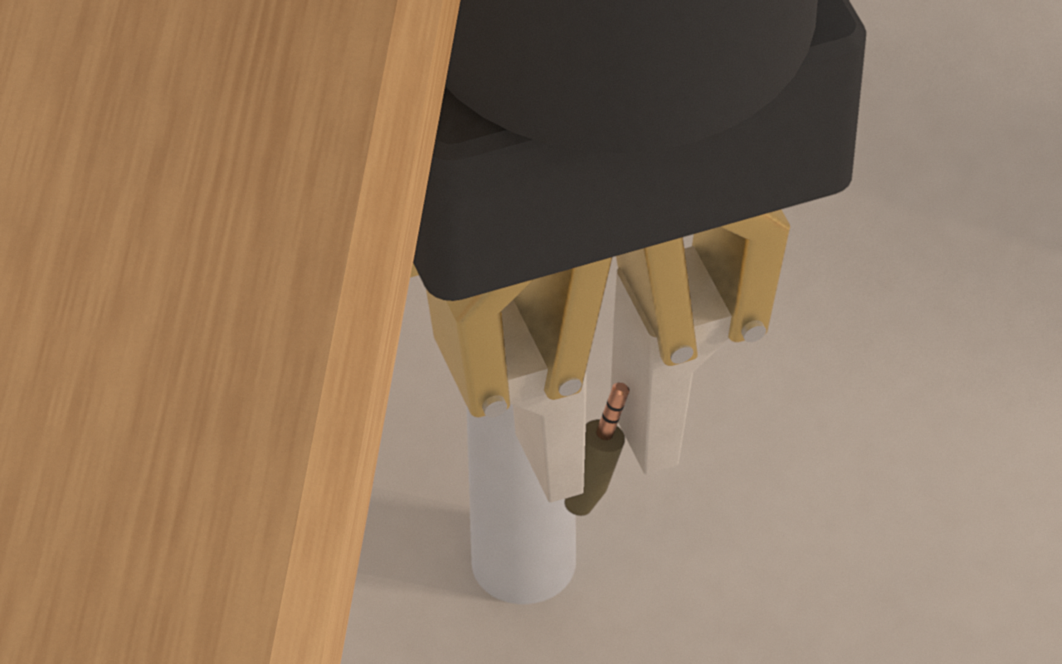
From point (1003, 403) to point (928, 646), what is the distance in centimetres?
8.6

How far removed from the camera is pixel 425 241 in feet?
2.513

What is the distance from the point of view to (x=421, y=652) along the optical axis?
45.28 inches

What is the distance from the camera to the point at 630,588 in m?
1.163

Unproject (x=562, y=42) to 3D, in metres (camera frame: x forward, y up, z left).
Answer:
(0.722, 0.048, -0.005)

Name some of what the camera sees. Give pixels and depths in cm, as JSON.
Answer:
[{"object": "plug", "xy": [601, 452], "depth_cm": 85.4}]

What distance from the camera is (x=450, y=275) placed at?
76.8 centimetres

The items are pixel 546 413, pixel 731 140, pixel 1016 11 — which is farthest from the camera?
pixel 1016 11

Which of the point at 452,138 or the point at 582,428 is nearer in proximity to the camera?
the point at 452,138

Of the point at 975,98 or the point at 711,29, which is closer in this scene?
the point at 711,29

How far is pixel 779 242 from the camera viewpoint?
0.813 m

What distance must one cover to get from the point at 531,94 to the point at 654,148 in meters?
0.024

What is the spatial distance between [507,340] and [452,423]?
0.378m

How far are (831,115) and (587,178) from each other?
4.7 cm

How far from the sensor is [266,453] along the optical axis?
60.9 centimetres

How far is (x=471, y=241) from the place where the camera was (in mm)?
763

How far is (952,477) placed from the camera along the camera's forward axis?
1.186 metres

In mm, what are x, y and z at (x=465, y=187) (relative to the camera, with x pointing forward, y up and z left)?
(752, 25, 11)
